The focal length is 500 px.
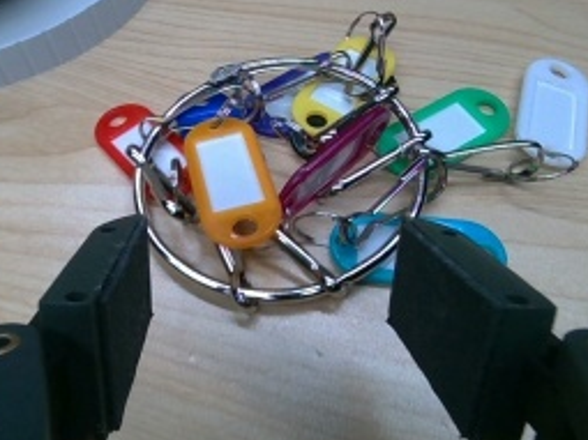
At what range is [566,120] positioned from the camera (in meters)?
0.172

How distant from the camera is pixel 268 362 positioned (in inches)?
5.09

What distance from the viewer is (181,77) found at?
0.185 meters

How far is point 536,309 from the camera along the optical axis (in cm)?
7.2

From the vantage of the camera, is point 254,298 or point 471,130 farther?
point 471,130

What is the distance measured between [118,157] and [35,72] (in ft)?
0.194

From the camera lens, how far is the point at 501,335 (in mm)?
73

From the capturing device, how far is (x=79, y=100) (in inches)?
7.02

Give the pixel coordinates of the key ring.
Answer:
(287, 180)

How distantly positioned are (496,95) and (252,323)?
117 millimetres

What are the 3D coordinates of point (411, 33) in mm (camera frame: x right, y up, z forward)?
(44, 71, 200)

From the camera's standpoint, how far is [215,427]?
120 millimetres

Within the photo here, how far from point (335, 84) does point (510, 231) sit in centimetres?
7.2

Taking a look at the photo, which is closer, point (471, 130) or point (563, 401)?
point (563, 401)

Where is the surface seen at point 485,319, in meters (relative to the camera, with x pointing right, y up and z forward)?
(0.027, -0.014, 0.074)

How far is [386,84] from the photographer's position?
0.175 metres

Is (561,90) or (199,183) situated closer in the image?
(199,183)

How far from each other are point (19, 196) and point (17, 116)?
38 mm
